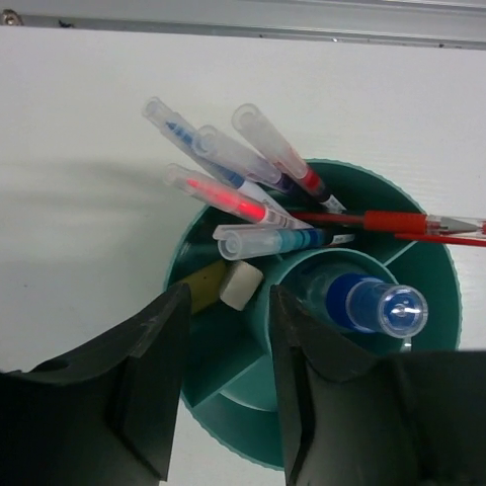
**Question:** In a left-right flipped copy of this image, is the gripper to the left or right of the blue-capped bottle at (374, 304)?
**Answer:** Right.

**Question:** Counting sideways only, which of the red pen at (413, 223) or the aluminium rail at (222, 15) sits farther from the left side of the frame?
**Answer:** The red pen.

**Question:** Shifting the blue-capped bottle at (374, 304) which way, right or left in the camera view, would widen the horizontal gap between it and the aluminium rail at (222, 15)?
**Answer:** Right.

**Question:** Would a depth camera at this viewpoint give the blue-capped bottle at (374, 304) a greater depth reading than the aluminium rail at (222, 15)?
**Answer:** No.

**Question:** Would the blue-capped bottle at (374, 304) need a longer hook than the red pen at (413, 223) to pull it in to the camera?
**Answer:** No.

